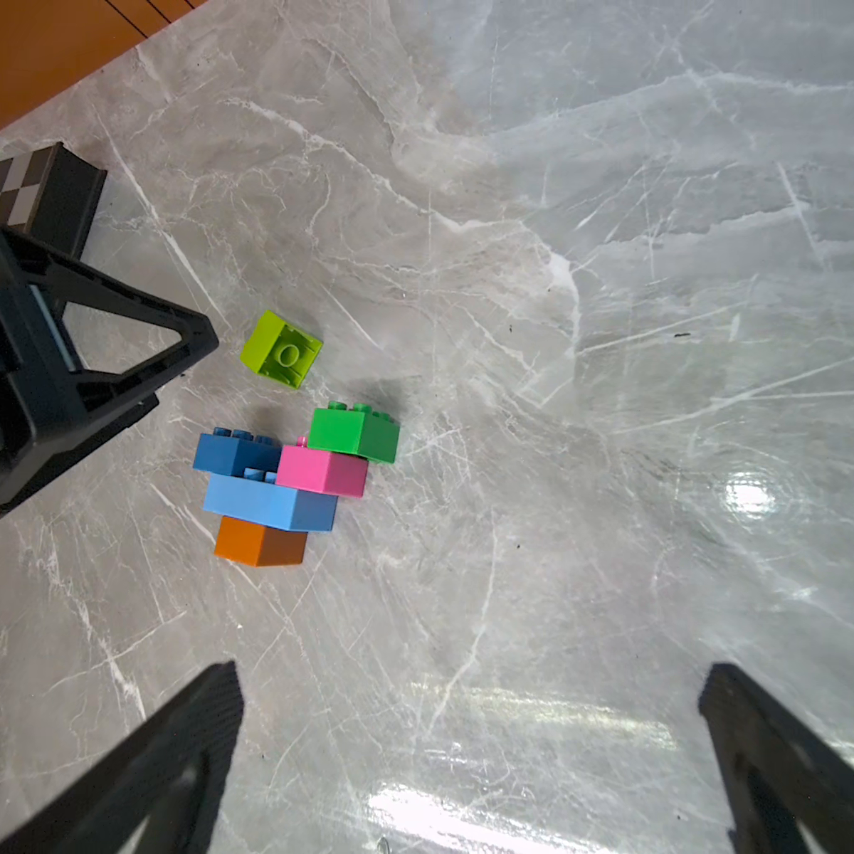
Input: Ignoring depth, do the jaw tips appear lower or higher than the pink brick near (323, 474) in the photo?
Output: lower
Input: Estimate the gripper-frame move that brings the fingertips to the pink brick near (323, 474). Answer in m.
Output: 0.073 meters left, 0.039 meters down, 0.133 meters forward
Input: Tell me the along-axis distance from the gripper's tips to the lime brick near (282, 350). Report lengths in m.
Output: ~0.198 meters
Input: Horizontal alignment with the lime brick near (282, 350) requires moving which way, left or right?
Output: left
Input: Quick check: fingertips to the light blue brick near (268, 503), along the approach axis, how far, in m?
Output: ~0.135 meters
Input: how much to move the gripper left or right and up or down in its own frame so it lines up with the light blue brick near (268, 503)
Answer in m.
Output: 0.104 meters left, 0.056 meters down
